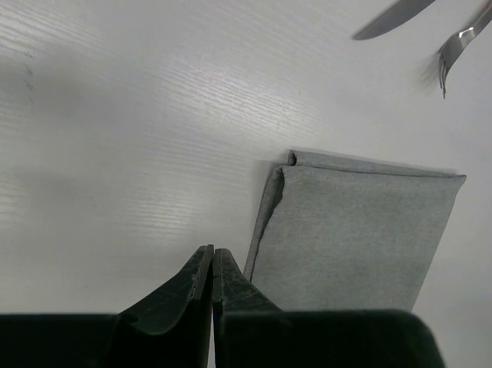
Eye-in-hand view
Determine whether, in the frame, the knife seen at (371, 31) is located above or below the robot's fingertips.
The knife seen at (371, 31) appears above the robot's fingertips in the frame.
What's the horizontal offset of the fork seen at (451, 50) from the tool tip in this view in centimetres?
It comes to 21.3 cm right.
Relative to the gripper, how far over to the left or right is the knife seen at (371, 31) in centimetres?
I'd say 12.1 cm right.
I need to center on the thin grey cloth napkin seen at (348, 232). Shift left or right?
Confirmed: right.
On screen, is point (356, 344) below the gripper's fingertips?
Yes.
